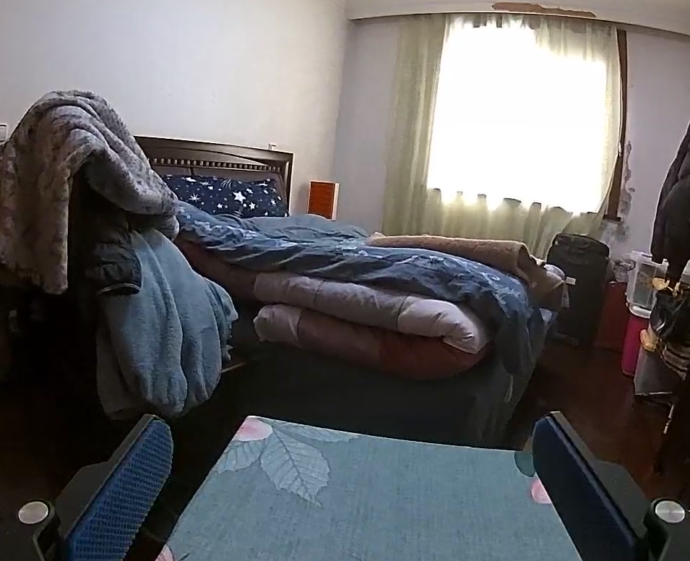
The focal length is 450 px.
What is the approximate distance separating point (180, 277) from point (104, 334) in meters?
0.221

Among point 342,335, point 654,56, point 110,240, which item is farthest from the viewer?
point 654,56

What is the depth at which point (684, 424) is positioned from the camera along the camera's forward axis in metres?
1.162

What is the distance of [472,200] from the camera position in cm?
336.2

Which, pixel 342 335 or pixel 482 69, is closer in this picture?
pixel 342 335

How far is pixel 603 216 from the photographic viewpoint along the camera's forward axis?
9.373ft

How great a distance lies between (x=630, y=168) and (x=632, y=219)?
1.260 feet

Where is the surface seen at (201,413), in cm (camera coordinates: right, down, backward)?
(-36.0, 33.0, -103.2)

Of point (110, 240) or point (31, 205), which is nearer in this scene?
point (31, 205)

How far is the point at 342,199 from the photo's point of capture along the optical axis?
3890 millimetres

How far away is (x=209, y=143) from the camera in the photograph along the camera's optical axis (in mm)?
2651

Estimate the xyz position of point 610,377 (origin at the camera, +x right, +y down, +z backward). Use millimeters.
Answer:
(1608, 577, -2294)

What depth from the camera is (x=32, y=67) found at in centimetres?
156.2

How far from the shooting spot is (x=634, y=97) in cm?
259.7

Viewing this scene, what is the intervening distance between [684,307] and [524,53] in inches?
93.23

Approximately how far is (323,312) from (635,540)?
37.99 inches

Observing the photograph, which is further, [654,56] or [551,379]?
[654,56]

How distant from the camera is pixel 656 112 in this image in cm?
252.9

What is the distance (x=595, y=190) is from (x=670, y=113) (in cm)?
91.5

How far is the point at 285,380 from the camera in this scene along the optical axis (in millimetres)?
1057

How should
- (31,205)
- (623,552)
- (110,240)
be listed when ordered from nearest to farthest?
(623,552), (31,205), (110,240)

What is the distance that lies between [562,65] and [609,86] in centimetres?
40.0

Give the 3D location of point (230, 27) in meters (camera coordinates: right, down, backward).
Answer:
(-0.773, -1.712, -2.579)
